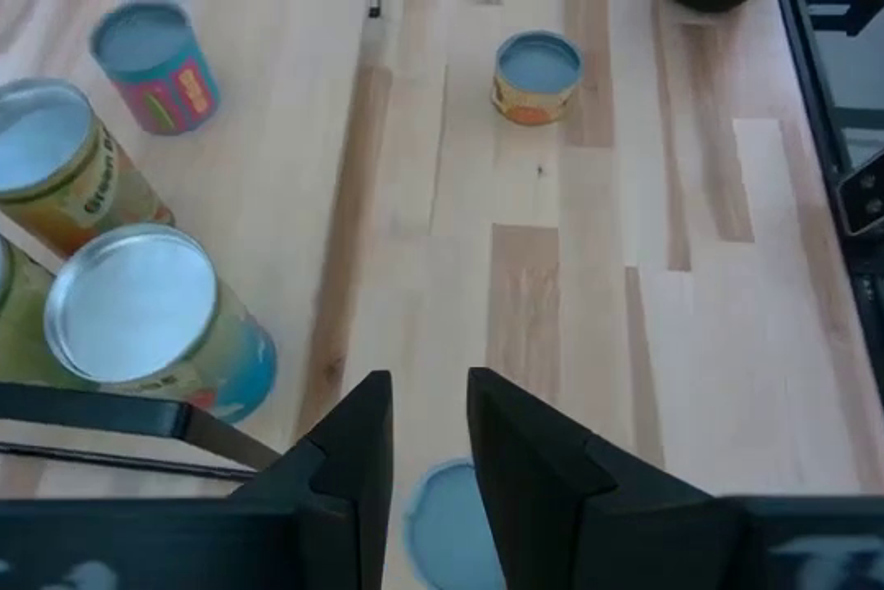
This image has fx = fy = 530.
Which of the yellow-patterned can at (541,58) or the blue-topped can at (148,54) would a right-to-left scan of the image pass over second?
the blue-topped can
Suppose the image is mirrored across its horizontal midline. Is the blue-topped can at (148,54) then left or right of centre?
left
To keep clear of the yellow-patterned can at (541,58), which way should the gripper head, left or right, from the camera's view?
left
